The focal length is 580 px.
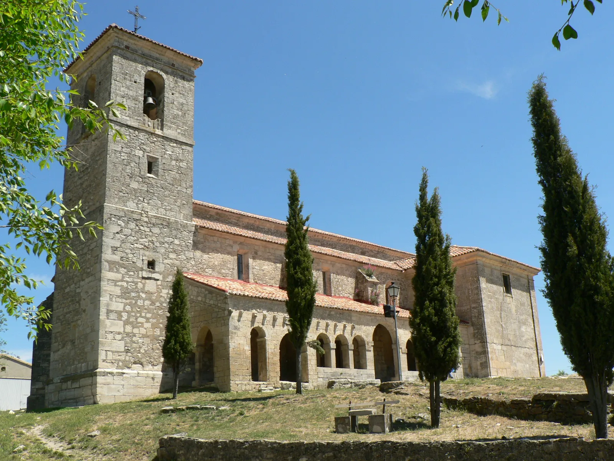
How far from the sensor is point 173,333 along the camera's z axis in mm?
19375

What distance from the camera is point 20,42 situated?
31.1 feet

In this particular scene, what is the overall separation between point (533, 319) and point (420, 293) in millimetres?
18676

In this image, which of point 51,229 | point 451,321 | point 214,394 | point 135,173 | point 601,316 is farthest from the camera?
point 135,173

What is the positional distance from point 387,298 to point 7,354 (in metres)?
25.9

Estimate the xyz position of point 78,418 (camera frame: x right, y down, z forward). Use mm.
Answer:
(-6473, 5341, 16594)

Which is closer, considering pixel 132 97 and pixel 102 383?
pixel 102 383

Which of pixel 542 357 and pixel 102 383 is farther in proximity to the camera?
pixel 542 357

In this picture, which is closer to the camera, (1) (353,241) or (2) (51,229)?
(2) (51,229)

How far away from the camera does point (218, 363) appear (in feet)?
67.9

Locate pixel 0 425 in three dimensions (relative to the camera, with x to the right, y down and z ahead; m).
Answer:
(-8.70, 5.54, 16.62)

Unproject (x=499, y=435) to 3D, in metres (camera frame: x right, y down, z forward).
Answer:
(3.99, 4.23, 12.10)

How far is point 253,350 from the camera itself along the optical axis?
2461 centimetres

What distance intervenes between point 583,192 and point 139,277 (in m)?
15.6

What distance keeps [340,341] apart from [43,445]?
1332 centimetres

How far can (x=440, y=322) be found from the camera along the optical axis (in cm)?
1494

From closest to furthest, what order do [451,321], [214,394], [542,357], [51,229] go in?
[51,229], [451,321], [214,394], [542,357]

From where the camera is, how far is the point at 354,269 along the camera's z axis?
2922cm

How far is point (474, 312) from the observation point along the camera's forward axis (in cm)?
2877

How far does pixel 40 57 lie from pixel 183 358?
12024 millimetres

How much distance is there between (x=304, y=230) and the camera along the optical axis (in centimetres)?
2156

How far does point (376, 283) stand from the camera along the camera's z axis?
28.8 meters

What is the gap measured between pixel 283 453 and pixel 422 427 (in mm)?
4923
